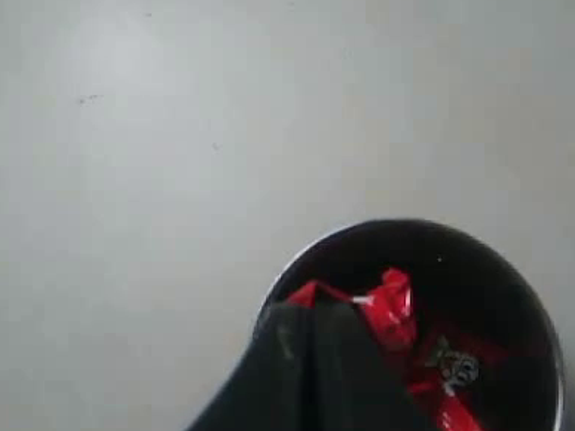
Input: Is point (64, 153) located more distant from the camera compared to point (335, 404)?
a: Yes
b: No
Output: a
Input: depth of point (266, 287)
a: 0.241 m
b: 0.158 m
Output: a
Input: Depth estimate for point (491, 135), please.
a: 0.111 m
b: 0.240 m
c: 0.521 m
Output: b
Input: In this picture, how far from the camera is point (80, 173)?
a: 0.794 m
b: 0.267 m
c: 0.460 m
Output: b
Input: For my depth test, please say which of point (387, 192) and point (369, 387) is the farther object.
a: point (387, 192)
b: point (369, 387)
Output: a
